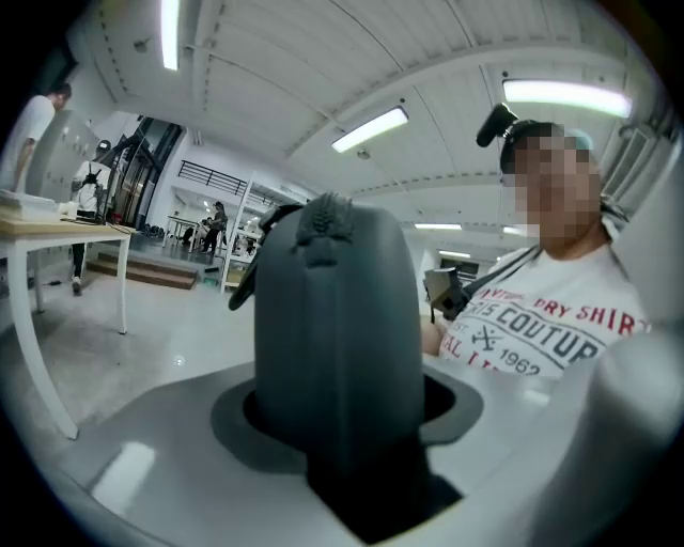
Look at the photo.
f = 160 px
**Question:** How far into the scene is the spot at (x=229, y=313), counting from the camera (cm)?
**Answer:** That's 158.0 cm.

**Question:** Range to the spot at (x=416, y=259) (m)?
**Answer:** Roughly 4.636 m.

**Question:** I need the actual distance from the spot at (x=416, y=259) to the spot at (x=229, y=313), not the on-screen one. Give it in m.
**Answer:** It's about 4.713 m.

